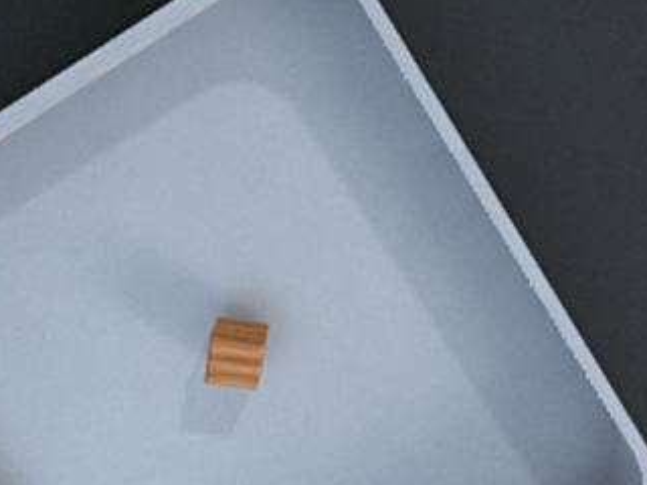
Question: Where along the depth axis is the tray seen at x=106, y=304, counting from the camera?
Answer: around 41.8 cm

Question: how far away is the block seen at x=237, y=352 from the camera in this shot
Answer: around 39.6 cm

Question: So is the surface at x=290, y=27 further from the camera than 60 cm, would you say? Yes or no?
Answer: no

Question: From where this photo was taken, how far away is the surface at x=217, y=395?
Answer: around 42.7 cm

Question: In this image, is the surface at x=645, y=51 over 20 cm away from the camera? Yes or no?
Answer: yes

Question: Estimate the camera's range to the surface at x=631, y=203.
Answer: around 40.5 cm

